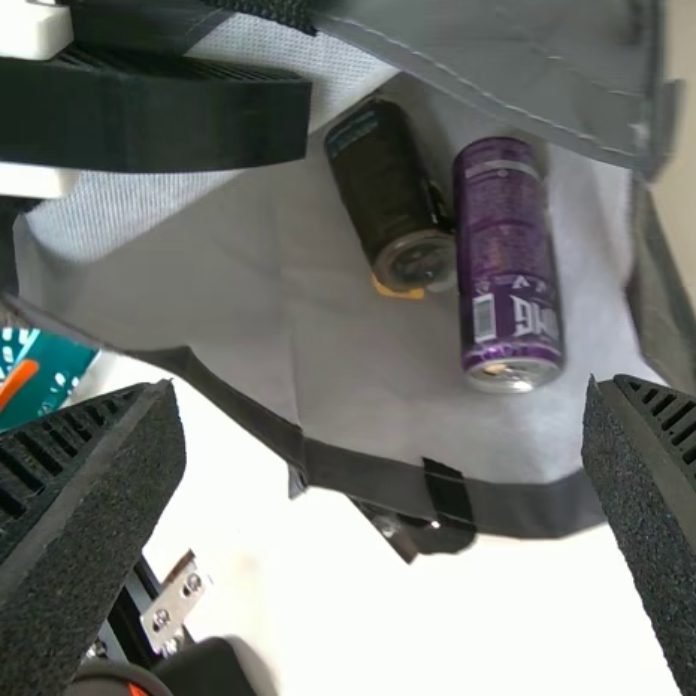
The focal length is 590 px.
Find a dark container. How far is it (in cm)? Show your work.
Location: (387, 193)
Edges: (349, 216), (429, 183)
Span in pixels = √((429 - 349)² + (216 - 183)²) = 87 px
Physical span ≈ 5.8 cm
Distance from the camera = focal length · physical span / span in pixels = 590 · 5.8 / 87 = 39.3 cm
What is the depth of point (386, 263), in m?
0.376
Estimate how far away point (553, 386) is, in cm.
35.9
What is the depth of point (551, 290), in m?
0.343
